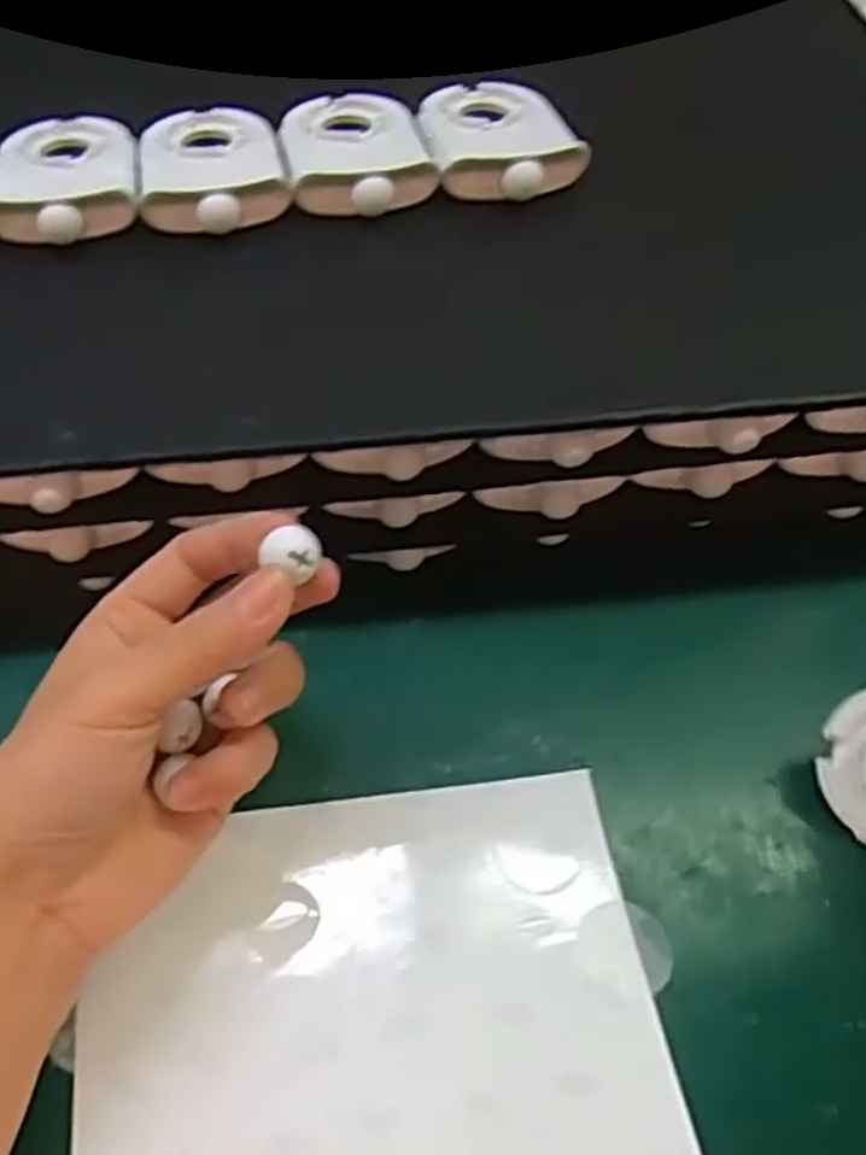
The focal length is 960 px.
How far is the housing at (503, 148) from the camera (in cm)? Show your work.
Edge pixels: (426, 143), (588, 144)
True size ≈ 6.8 cm
Size in pixels = sqrt((588 - 426)^2 + (144 - 143)^2) = 162 px
Depth = focal length * true size / size in pixels = 960 * 6.8 / 162 = 40.3 cm
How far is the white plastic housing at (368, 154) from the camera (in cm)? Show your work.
Edge pixels: (284, 154), (431, 155)
True size ≈ 6.1 cm
Size in pixels = sqrt((431 - 284)^2 + (155 - 154)^2) = 147 px
Depth = focal length * true size / size in pixels = 960 * 6.1 / 147 = 39.8 cm
